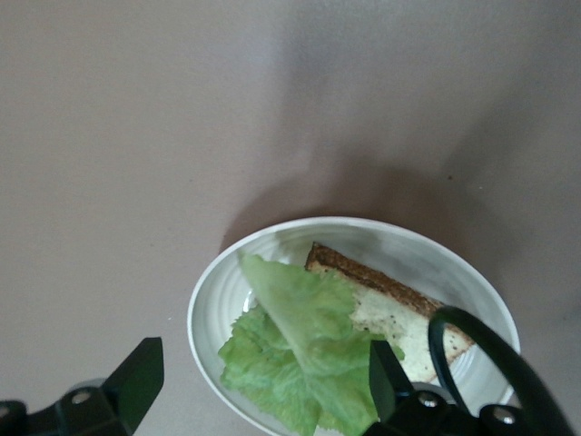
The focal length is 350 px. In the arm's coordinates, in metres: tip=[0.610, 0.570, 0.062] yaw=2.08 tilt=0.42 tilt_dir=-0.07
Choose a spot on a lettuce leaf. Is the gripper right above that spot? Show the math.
Lettuce leaf: at (299, 350)
Going straight down, the gripper lands at: (277, 327)
Error right in the image ≈ 0.012 m
Error up in the image ≈ -0.007 m
Image right, in the arm's axes = (cos(yaw), sin(yaw)) = (cos(2.08), sin(2.08)) = (-0.487, 0.873)
Image up, in the arm's axes = (-sin(yaw), cos(yaw)) = (-0.873, -0.487)
Move = error right × image right + error up × image up = 0.012 × (-0.487, 0.873) + (-0.007) × (-0.873, -0.487) = (0.000, 0.014) m
Target = tip + move = (0.610, 0.570) + (0.000, 0.014) = (0.610, 0.584) m
Length of the move = √(0.000² + 0.014²) = 0.014 m
Lined up (within 0.02 m)? 0.014 < 0.02, so yes
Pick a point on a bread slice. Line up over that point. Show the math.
Bread slice: at (399, 304)
Going straight down, the gripper lands at: (277, 327)
Error right in the image ≈ 0.062 m
Error up in the image ≈ -0.007 m, after correcting for the viewing angle (in raw pixels, the point is above the landing spot)
Image right, in the arm's axes = (cos(yaw), sin(yaw)) = (cos(2.08), sin(2.08)) = (-0.487, 0.873)
Image up, in the arm's axes = (-sin(yaw), cos(yaw)) = (-0.873, -0.487)
Move = error right × image right + error up × image up = 0.062 × (-0.487, 0.873) + (-0.007) × (-0.873, -0.487) = (-0.024, 0.058) m
Target = tip + move = (0.610, 0.570) + (-0.024, 0.058) = (0.586, 0.628) m
Length of the move = √((-0.024)² + 0.058²) = 0.063 m
Lined up already (within 0.02 m)? 0.063 ≥ 0.02, so no
